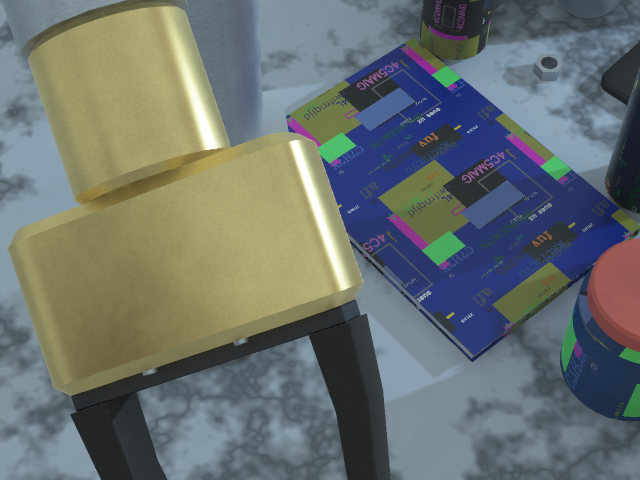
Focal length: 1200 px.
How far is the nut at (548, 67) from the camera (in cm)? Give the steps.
Actual size ~ 2.1 cm
Edges: (534, 67), (562, 67)
Apparent size = 562 - 534 = 28 px
Depth = focal length * actual size / apparent size = 1200 * 2.1 / 28 = 90.0 cm
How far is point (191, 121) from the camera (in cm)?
39.5
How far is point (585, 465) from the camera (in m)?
0.737
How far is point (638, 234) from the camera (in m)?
0.838
